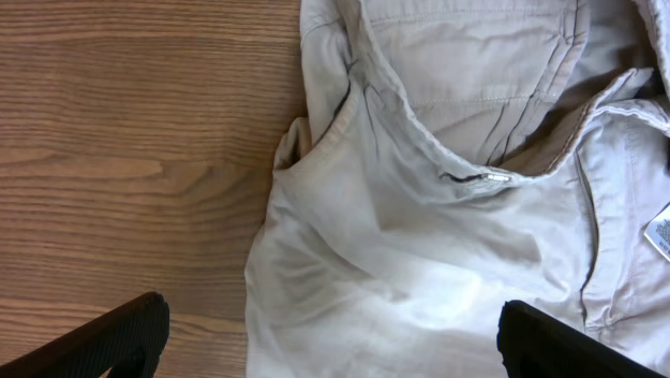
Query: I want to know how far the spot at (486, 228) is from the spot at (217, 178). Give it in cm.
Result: roughly 20 centimeters
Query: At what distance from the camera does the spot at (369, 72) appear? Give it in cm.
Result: roughly 24 centimeters
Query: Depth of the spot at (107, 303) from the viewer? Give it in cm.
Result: roughly 28 centimeters
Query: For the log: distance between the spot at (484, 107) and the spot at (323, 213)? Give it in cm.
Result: roughly 13 centimeters
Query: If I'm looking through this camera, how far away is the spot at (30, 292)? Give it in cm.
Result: roughly 28 centimeters
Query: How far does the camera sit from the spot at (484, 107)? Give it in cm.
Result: roughly 24 centimeters
